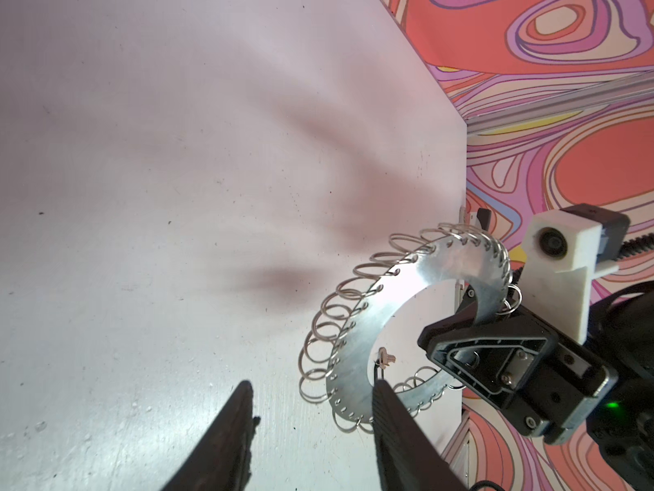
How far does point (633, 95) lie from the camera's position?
603 mm

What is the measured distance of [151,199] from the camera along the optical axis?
0.523ft

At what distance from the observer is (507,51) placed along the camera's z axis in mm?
527

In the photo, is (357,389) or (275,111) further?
(275,111)

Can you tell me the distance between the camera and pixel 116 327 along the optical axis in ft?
0.48

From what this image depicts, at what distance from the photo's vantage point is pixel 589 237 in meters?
0.18

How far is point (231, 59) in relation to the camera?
0.20 metres

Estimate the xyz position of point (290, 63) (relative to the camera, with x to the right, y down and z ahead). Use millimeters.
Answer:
(-34, -155, 246)

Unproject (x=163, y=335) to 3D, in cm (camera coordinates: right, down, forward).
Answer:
(-10.2, 5.2, 16.6)

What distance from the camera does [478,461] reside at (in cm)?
74.6

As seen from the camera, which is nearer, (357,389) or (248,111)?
(357,389)

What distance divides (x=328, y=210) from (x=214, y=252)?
136mm

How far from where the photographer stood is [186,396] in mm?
177

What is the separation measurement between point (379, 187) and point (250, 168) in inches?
8.30

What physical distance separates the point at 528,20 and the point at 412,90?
0.21m

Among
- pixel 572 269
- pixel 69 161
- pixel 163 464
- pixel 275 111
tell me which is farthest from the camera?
pixel 275 111

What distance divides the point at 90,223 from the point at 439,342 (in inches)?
8.66

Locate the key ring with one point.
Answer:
[360, 323]
